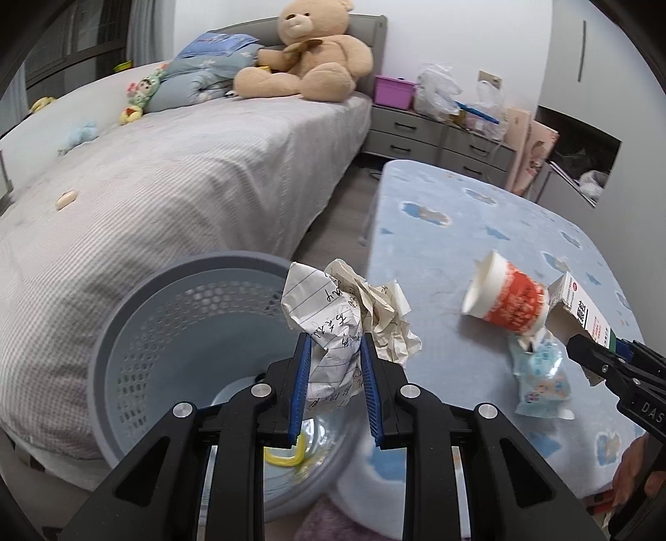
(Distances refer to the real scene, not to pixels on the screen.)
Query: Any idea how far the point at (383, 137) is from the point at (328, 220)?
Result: My estimate is 74.4 cm.
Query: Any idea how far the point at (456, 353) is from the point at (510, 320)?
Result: My estimate is 6.3 cm.
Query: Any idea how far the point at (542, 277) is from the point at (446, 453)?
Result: My estimate is 42.0 cm.
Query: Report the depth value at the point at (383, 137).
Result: Estimated at 135.6 cm.
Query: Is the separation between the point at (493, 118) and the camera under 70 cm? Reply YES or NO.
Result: NO
